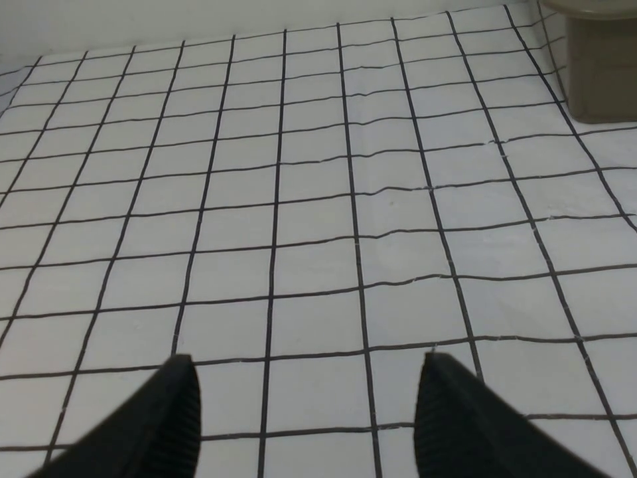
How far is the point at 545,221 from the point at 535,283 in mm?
47

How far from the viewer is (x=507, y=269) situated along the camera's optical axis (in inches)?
12.33

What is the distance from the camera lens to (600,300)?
0.29 metres

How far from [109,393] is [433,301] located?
0.16 m

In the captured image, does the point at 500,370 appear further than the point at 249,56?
No

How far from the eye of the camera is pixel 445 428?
0.329 feet

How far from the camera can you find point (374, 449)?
0.25 meters

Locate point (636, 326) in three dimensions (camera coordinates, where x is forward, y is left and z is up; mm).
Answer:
(280, -145, -40)

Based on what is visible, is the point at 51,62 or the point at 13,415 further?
the point at 51,62

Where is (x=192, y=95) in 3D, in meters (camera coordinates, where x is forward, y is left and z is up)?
(0.486, 0.102, 0.116)

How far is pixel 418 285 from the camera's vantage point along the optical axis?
0.31 m

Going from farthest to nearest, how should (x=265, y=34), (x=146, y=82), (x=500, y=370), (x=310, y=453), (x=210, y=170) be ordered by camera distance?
1. (x=265, y=34)
2. (x=146, y=82)
3. (x=210, y=170)
4. (x=500, y=370)
5. (x=310, y=453)

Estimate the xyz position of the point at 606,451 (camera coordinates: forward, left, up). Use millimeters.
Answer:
(239, -113, -83)

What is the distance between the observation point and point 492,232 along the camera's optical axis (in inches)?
13.15

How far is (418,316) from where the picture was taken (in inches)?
11.66

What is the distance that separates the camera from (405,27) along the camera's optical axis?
20.90 inches

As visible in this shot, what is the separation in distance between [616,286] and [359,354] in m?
0.13

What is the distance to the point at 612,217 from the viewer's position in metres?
0.33

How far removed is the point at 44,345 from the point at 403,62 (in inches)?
13.37

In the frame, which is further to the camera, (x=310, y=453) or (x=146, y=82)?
(x=146, y=82)

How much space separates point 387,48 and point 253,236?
23.9 centimetres

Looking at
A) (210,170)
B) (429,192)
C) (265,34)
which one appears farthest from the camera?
(265,34)

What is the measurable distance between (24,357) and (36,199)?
13.9 cm
